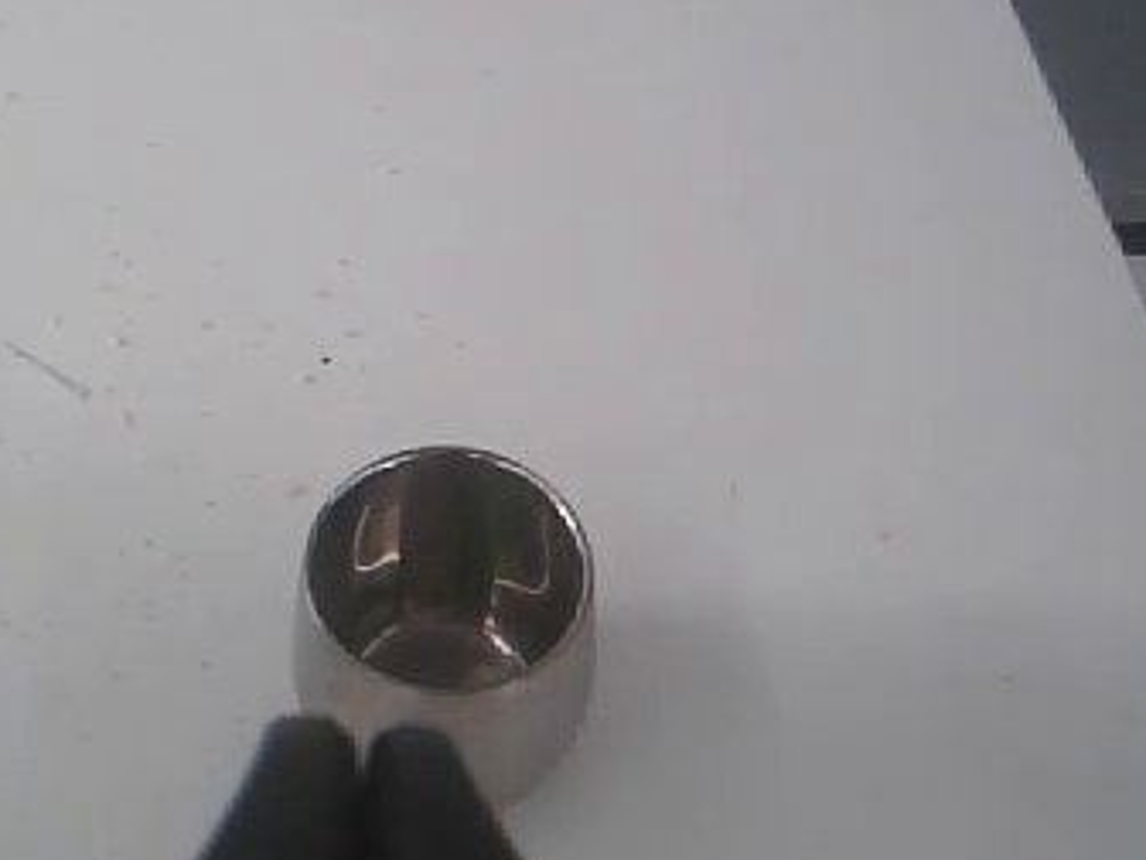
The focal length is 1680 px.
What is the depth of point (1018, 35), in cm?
60.9
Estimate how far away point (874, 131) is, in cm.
58.0
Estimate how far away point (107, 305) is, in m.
0.537
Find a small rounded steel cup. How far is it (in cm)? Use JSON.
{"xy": [441, 612], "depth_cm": 44.2}
